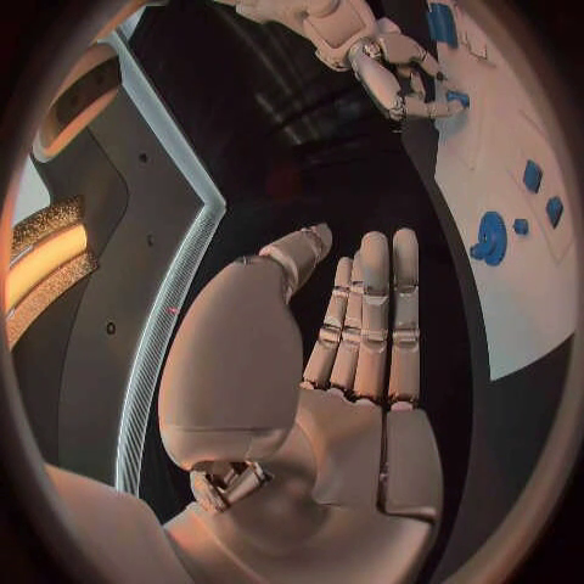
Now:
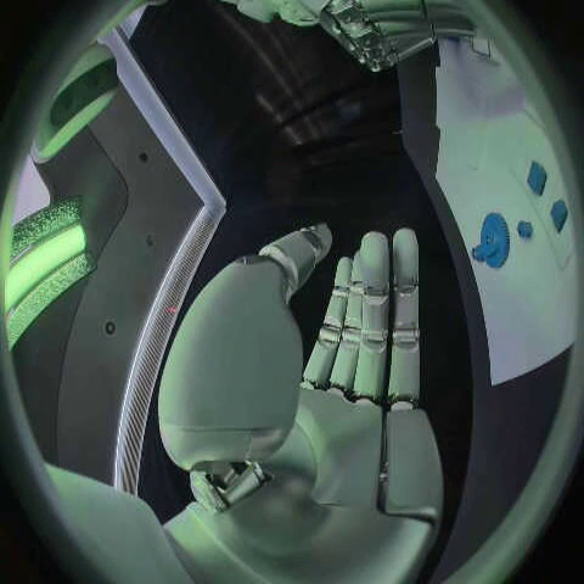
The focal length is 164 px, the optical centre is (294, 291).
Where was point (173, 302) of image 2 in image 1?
[173, 303]
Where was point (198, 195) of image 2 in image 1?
[198, 195]
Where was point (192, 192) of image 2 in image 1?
[192, 192]
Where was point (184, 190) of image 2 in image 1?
[184, 190]
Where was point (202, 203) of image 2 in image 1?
[202, 203]
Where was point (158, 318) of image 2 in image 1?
[159, 318]
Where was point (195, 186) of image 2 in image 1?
[195, 187]
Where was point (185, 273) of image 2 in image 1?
[185, 273]
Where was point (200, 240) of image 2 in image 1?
[200, 240]
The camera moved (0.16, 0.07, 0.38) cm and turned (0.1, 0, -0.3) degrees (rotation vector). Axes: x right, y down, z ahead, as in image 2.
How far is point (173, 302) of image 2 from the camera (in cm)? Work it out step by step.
Match in image 1: (173, 303)
Lens distortion: too large to triangulate
Depth ≈ 135.8 cm
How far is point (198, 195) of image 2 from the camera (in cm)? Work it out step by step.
Match in image 1: (198, 195)
Lens distortion: too large to triangulate
Depth ≈ 148.6 cm
